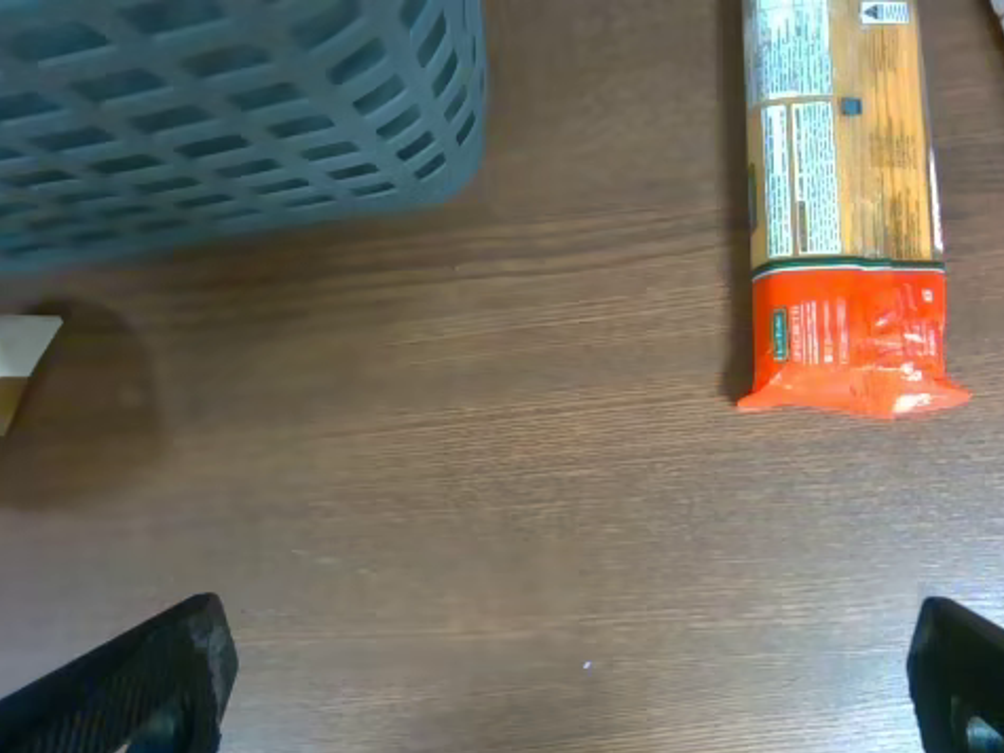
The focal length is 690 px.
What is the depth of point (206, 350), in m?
0.379
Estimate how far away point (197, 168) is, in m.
0.269
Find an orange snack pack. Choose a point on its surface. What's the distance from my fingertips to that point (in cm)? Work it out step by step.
Where the fingertips would meet: at (571, 632), depth ≈ 9.5 cm
Orange snack pack: at (848, 271), depth ≈ 30.6 cm
Forward = object depth − fingertip depth = 30.6 − 9.5 = 21.1 cm
Right of the fingertips ≈ 12.3 cm
Down from the fingertips ≈ -8.3 cm
Total distance = √(forward² + right² + down²) = √(21.1² + 12.3² + (-8.3)²) = 25.8 cm
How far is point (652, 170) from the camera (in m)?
0.361
